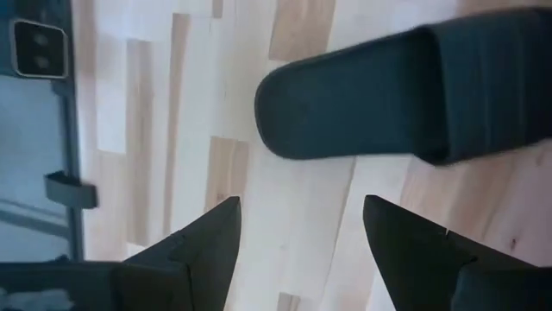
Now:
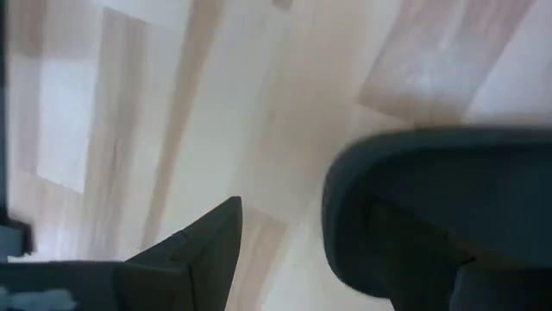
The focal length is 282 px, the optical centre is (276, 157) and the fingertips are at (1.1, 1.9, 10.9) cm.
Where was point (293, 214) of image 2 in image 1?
[250, 135]
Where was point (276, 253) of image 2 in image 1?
[246, 163]
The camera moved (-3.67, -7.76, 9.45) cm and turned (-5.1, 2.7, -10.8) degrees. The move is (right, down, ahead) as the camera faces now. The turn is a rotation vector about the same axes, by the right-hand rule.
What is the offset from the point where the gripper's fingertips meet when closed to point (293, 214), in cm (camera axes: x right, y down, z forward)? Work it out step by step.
Match in image 1: (250, 135)
Lens distortion: small
Without the rotation = (250, 135) rotated by (5.1, -2.7, 10.8) degrees = (243, 104)
Disparity in y = 104 − 214 = -110 px
Pixels from centre = 104 − 157 = -53 px
Depth = (focal length × move down − pixels from centre × move ahead) ÷ disparity = (282 × (-7.76) − (-53) × 9.45) ÷ (-110) = (-2188.32 − (-500.85)) ÷ (-110) = -1687.47 ÷ (-110) = 15.3 cm
Right of the camera = (x − centre x) × depth ÷ focal length = (293 − 276) × 15.3 ÷ 282 = 0.9 cm
Down from the camera = (y − centre y) × depth ÷ focal length = (214 − 157) × 15.3 ÷ 282 = 3.1 cm
Offset = (right, down, depth) − fingertips = (0.9, 3.1, 15.3) − (1.1, 1.9, 10.9) = (-0.2, 1.2, 4.4) cm
If I closed now, would that point be between the fingertips? no
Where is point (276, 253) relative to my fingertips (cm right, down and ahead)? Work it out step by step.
Match in image 1: (246, 163)
Lens distortion: small
Without the rotation = (246, 163) rotated by (5.1, -2.7, 10.8) degrees = (234, 131)
Disparity in y = 131 − 253 = -122 px
Pixels from centre = 131 − 157 = -26 px
Depth = (focal length × move down − pixels from centre × move ahead) ÷ disparity = (282 × (-7.76) − (-26) × 9.45) ÷ (-122) = (-2188.32 − (-245.7)) ÷ (-122) = -1942.62 ÷ (-122) = 15.9 cm
Right of the camera = (x − centre x) × depth ÷ focal length = (276 − 276) × 15.9 ÷ 282 = 0.0 cm
Down from the camera = (y − centre y) × depth ÷ focal length = (253 − 157) × 15.9 ÷ 282 = 5.4 cm
Offset = (right, down, depth) − fingertips = (0.0, 5.4, 15.9) − (1.1, 1.9, 10.9) = (-1.1, 3.5, 5.0) cm
If I closed now, would that point be between the fingertips? no
